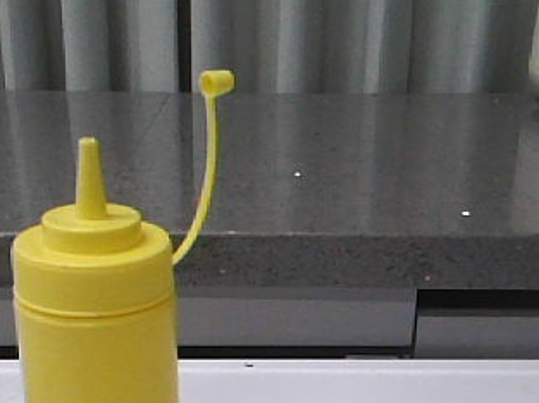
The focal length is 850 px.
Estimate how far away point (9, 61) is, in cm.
113.1
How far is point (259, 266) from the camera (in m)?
0.58
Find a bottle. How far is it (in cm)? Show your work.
Position in the image: (95, 317)
Edges: (18, 329), (175, 348)
Size in the image = √((175 − 18)² + (348 − 329)²) = 158 px
Actual size ≈ 6.1 cm
Depth = focal length × actual size ÷ size in the image = 850 × 6.1 ÷ 158 = 32.8 cm
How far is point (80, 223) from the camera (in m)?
0.32
